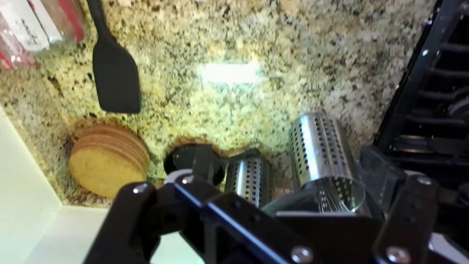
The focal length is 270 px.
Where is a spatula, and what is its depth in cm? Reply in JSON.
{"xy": [117, 75], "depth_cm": 55.4}
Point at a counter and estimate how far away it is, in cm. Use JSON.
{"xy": [278, 132], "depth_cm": 62.5}
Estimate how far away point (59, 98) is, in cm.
61.9
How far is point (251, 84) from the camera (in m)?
0.553
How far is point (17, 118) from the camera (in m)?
0.533
